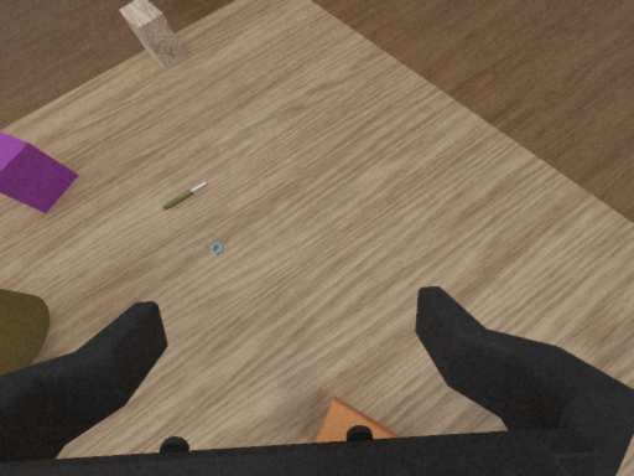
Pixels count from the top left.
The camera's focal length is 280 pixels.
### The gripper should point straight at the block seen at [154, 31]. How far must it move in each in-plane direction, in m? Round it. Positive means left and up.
+0.19, +0.21

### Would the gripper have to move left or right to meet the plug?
left

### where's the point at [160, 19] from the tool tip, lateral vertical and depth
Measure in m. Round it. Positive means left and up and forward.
+0.18, +0.22, +0.32

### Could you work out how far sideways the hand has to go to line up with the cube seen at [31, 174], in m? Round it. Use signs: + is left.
+0.28

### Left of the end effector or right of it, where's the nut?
left

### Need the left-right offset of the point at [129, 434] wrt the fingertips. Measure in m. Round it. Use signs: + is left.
+0.13

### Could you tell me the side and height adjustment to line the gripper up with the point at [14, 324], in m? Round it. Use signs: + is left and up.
+0.24, -0.07

